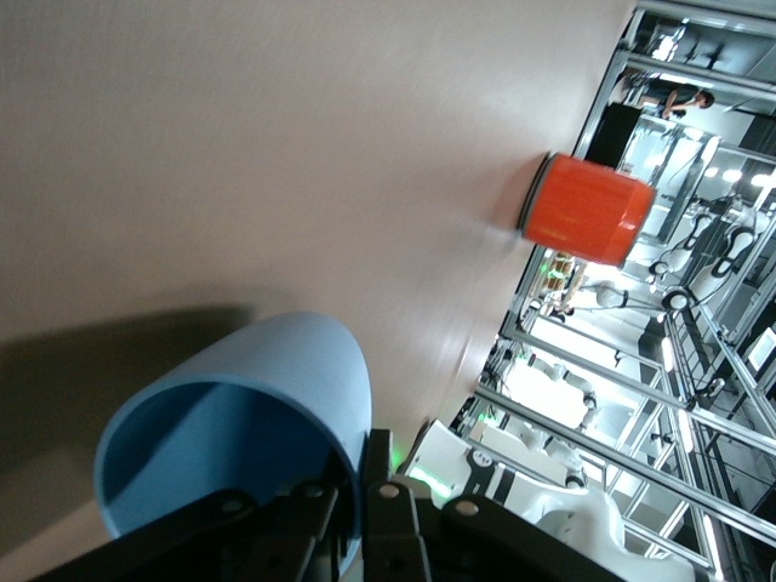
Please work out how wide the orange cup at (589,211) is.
It's about 20.1 centimetres across.
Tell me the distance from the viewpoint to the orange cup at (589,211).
The depth is 83.6 centimetres.
